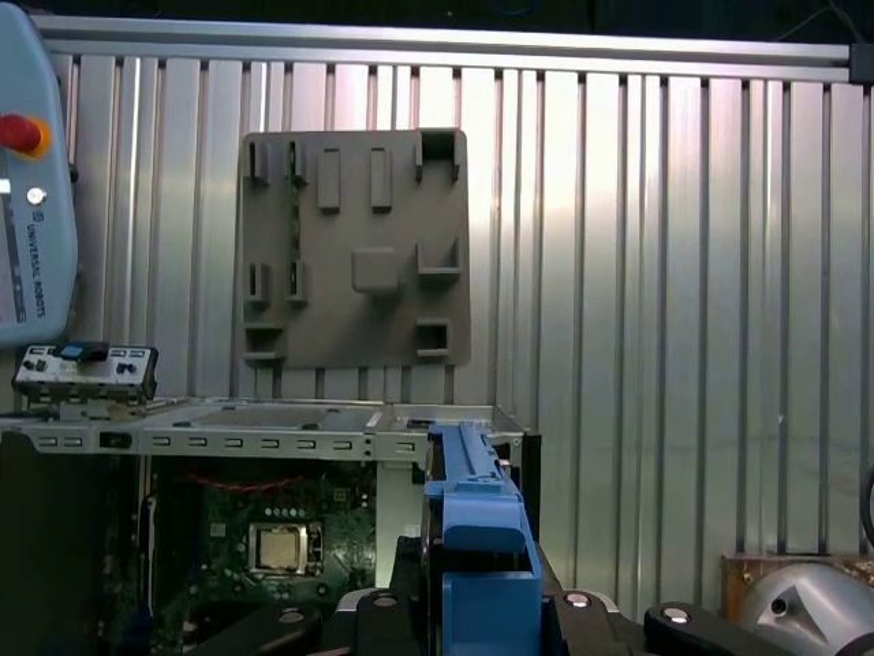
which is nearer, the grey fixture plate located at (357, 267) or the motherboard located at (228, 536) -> grey fixture plate
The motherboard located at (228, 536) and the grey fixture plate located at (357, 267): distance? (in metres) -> 0.281
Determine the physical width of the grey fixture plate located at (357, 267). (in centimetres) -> 20.6
